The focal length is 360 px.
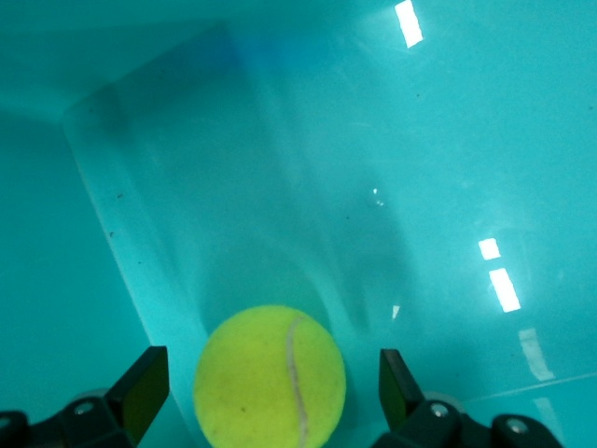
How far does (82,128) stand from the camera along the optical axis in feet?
0.649

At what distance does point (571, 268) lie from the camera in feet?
0.510

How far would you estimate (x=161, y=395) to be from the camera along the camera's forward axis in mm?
144

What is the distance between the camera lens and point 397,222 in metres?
0.169

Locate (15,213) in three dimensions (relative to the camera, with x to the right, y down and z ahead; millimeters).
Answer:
(-132, -6, 165)

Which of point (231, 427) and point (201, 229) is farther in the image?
point (201, 229)

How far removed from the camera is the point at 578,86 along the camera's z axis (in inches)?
5.72

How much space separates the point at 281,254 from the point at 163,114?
0.095m

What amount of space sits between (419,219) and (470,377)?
0.080 meters

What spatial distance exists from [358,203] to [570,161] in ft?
0.295

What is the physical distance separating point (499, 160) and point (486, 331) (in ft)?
0.259

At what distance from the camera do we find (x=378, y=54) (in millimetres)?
160

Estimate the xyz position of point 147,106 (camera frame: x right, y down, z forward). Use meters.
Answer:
(-0.080, -0.062, 0.187)

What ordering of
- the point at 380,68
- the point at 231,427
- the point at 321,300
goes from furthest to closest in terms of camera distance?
the point at 321,300 > the point at 380,68 > the point at 231,427

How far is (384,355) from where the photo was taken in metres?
0.140

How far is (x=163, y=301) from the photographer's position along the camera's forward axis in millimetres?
204

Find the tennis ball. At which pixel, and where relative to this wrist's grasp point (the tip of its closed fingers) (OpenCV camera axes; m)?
[270, 378], offset (-0.001, -0.001, -0.026)

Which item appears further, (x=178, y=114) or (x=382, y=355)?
(x=178, y=114)
